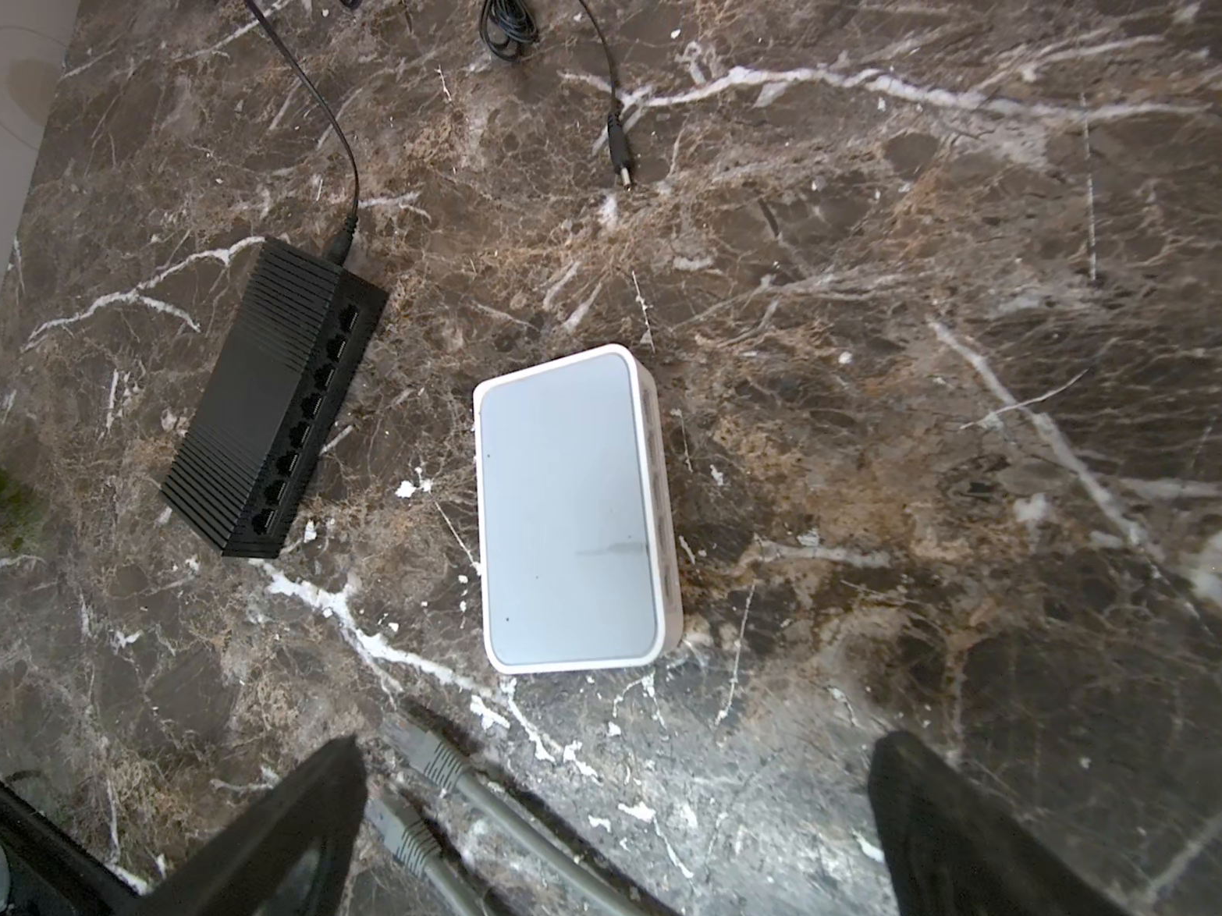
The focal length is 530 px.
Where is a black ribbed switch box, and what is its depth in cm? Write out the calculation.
Position in the image: (311, 310)
Edge pixels: (209, 541), (330, 262)
Apparent size = √((330 − 209)² + (541 − 262)²) = 304 px
Physical size ≈ 14.0 cm
Depth = focal length × physical size ÷ apparent size = 530 × 14.0 ÷ 304 = 24.4 cm
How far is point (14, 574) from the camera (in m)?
0.37
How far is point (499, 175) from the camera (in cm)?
25.1
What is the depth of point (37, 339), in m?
0.41
